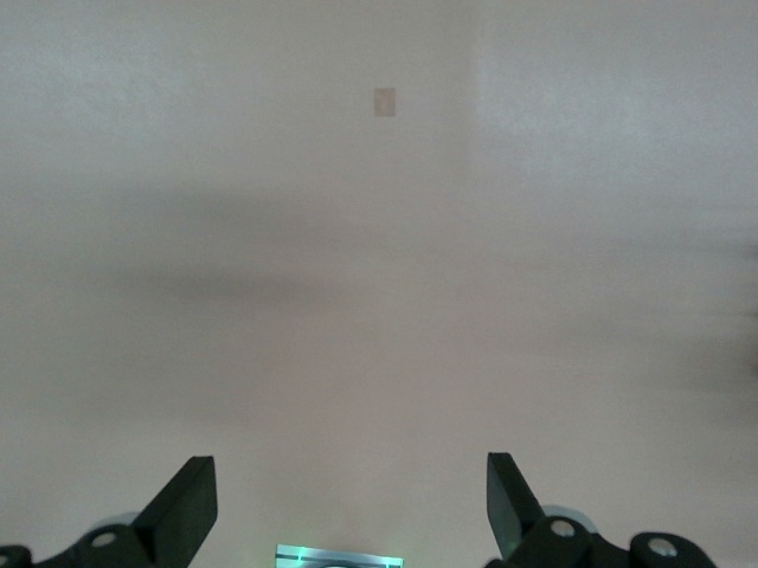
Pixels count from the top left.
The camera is fifty-four centimetres above the work surface.
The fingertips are forty centimetres off the work surface.
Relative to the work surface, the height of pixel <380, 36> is zero centimetres.
